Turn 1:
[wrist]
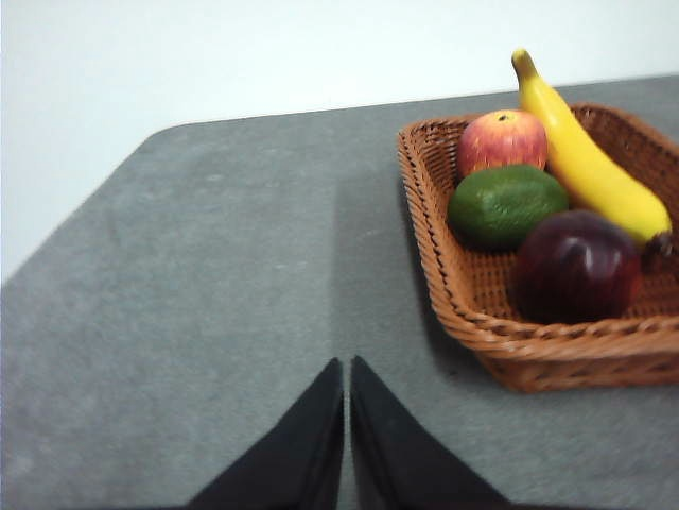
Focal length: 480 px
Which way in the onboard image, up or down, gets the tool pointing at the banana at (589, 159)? up
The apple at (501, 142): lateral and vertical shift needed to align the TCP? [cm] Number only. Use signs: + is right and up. (11.3, 2.5)
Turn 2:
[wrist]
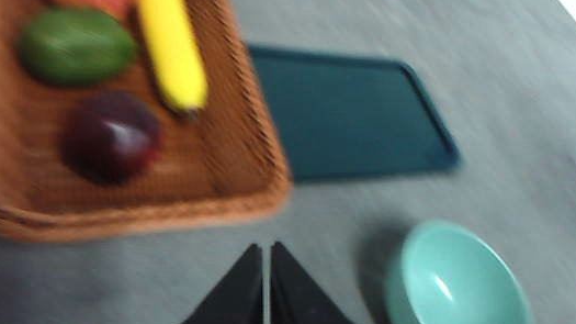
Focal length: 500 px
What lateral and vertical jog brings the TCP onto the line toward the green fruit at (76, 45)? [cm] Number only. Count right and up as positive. (-13.2, 1.0)
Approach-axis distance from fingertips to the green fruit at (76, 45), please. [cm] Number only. 23.8
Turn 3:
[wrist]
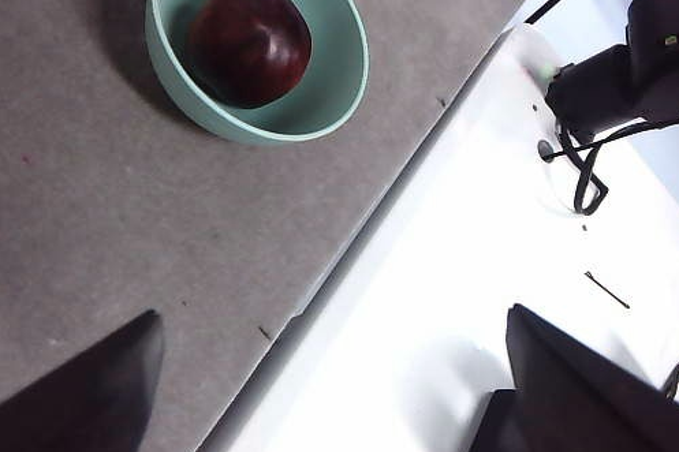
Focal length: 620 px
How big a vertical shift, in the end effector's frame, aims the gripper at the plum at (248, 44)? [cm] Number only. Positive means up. 2.6
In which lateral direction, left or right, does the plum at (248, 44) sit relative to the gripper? left
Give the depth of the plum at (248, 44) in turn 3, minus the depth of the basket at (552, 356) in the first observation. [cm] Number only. 9.9
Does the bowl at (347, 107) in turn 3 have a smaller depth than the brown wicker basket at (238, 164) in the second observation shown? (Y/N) Y
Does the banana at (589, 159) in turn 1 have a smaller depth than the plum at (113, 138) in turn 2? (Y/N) N
